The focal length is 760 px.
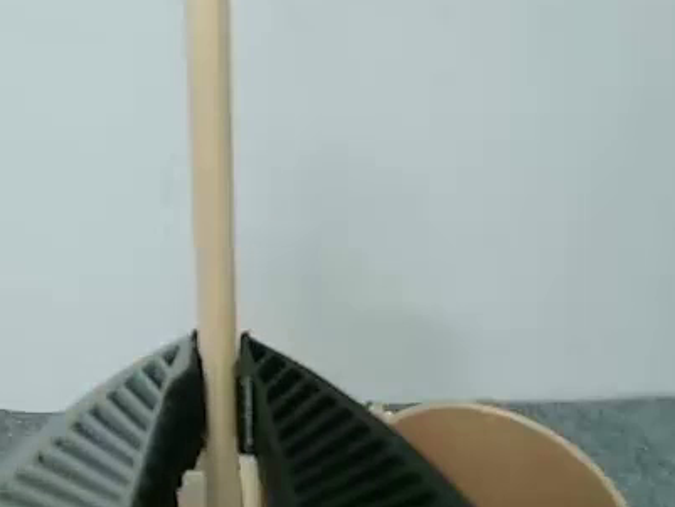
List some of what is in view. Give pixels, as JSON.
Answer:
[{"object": "top cup", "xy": [537, 492]}, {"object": "wooden chopstick", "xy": [204, 69]}]

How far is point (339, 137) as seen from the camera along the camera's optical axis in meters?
0.380

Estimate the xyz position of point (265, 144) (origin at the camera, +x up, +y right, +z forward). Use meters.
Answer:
(0.054, -0.036, 0.375)

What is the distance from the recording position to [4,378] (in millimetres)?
430

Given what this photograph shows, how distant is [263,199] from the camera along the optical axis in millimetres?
395

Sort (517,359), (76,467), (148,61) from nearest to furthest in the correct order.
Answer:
(76,467) → (148,61) → (517,359)

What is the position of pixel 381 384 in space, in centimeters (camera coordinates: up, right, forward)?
(-8.2, 2.7, 49.0)

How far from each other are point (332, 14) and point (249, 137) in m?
0.072

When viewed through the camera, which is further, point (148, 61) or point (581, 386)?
point (581, 386)

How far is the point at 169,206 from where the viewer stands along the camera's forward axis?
1.258ft

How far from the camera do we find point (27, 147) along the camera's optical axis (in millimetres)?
352

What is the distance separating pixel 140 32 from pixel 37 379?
0.221m

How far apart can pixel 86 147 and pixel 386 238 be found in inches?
6.59

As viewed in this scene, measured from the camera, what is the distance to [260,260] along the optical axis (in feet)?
1.361

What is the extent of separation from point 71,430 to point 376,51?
0.286 metres

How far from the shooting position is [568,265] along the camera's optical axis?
45.5 cm

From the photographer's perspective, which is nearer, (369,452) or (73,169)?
(369,452)

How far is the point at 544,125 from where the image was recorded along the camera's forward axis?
0.391m
